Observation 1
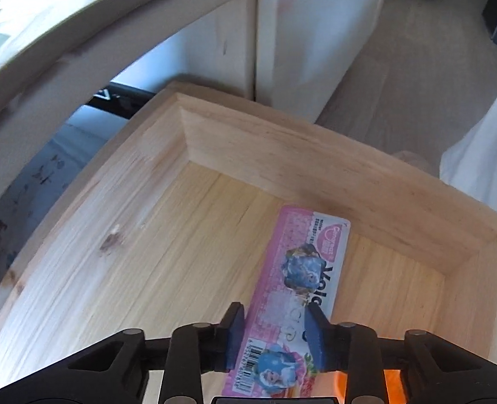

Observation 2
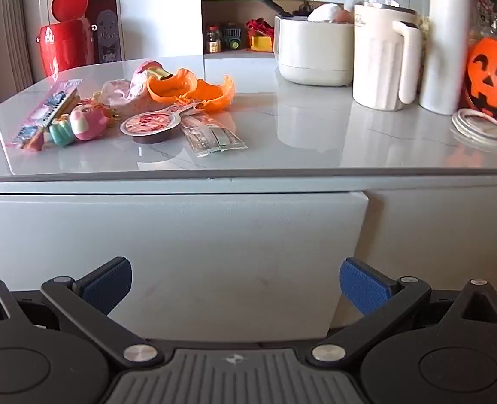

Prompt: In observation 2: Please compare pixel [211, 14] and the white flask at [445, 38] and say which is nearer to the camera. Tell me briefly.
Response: Should be the white flask at [445, 38].

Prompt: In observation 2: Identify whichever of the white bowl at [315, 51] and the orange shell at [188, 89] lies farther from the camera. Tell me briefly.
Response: The white bowl is more distant.

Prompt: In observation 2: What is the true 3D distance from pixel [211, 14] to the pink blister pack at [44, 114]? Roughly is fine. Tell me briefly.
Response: My estimate is 1538 mm.

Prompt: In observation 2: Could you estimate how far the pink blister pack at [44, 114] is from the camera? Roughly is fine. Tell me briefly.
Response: About 292 mm.

